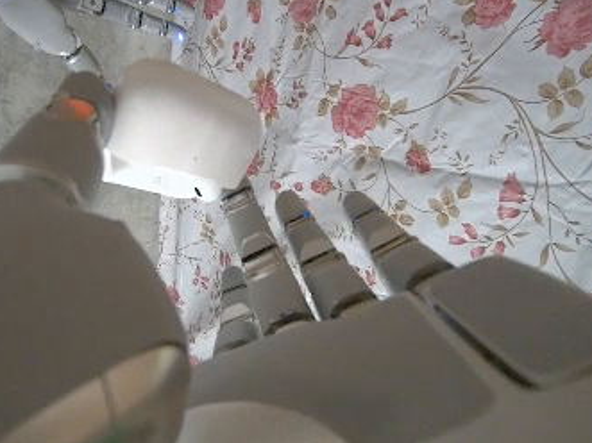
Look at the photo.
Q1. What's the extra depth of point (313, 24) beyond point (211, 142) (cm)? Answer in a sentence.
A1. My estimate is 55.9 cm.

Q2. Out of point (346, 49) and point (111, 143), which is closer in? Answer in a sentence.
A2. It's point (111, 143).

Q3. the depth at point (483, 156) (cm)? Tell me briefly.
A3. Looks like 57.7 cm.

